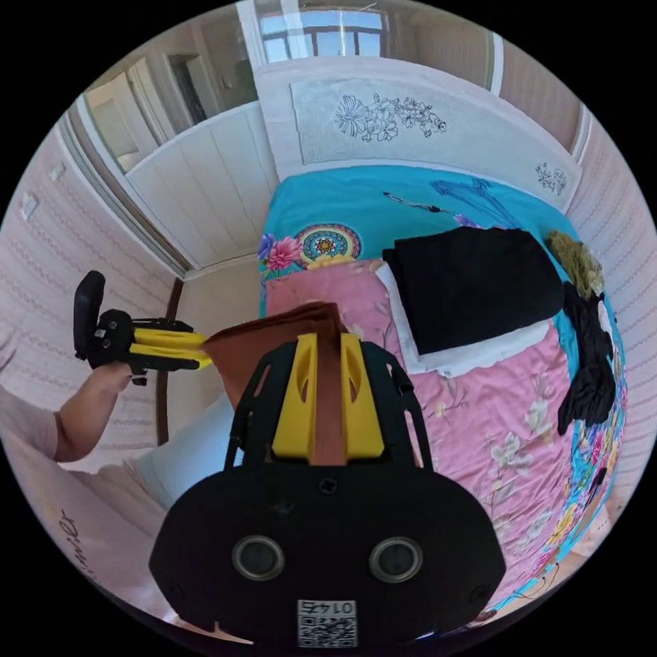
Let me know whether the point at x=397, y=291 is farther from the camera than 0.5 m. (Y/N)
N
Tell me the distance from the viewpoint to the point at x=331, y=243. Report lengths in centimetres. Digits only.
43.8
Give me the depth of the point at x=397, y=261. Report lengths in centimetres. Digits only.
30.4
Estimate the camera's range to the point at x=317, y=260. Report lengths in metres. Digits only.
0.423
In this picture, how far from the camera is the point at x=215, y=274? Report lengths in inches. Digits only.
44.0
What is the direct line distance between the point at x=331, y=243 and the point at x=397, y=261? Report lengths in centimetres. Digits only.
20.2
